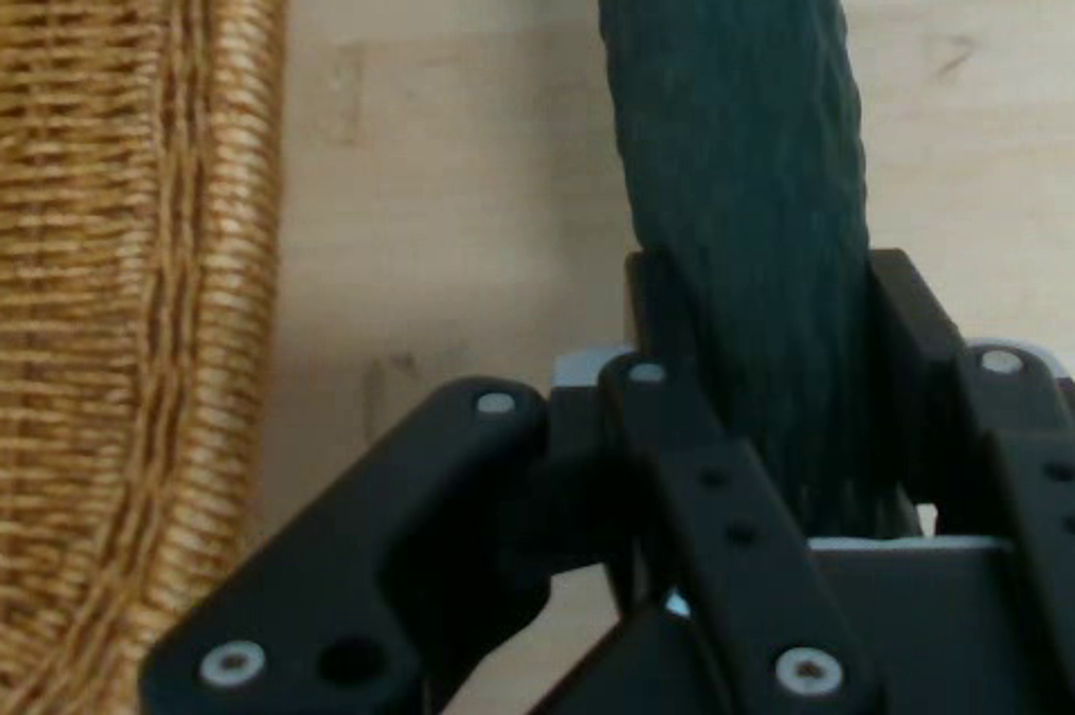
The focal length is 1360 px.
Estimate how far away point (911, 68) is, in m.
0.276
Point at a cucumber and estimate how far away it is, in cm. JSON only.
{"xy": [723, 19], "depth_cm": 18.9}
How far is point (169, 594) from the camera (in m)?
0.188
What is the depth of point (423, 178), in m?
0.282
